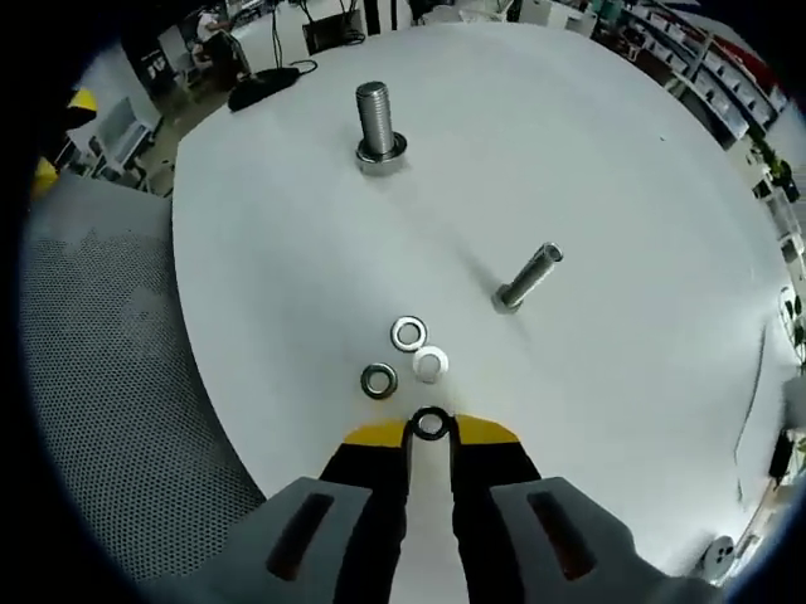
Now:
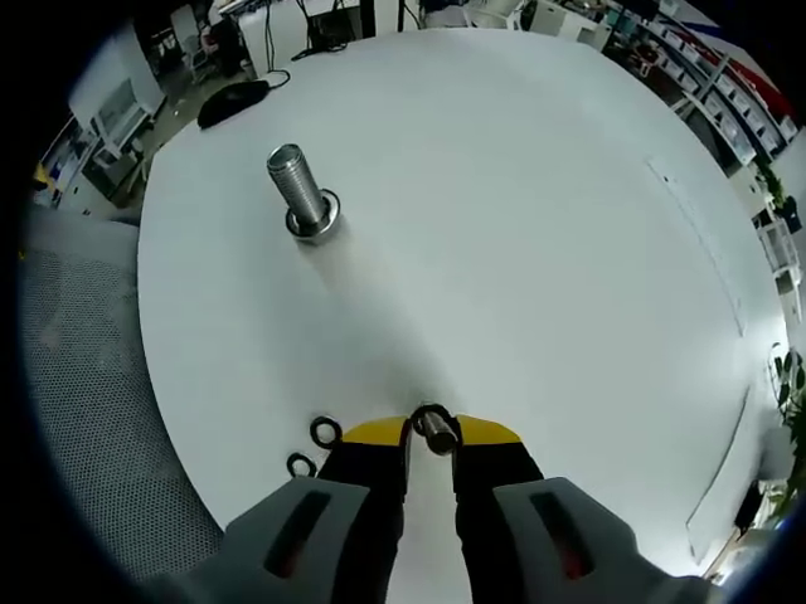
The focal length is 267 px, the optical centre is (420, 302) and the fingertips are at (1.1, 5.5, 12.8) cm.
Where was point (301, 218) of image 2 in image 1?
[370, 148]
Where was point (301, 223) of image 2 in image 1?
[369, 153]
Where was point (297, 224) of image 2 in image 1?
[366, 154]
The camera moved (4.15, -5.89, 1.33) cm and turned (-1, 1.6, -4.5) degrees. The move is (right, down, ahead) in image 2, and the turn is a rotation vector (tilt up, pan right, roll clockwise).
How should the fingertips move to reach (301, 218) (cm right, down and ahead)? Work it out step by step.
In image 1: (370, 148)
Lens distortion: too large to triangulate
Estimated depth ≈ 14.0 cm
Right of the camera ≈ -7.0 cm
Down from the camera ≈ -4.9 cm
From the fingertips = (right, down, depth) - fingertips = (-7.0, -4.9, 14.0) - (1.1, 5.5, 12.8) = (-8.1, -10.4, 1.2) cm
Between the fingers? no
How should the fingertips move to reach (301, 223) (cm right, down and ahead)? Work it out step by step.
In image 1: (369, 153)
Lens distortion: too large to triangulate
Estimated depth ≈ 14.4 cm
Right of the camera ≈ -7.2 cm
Down from the camera ≈ -4.7 cm
From the fingertips = (right, down, depth) - fingertips = (-7.2, -4.7, 14.4) - (1.1, 5.5, 12.8) = (-8.3, -10.2, 1.6) cm
Between the fingers? no
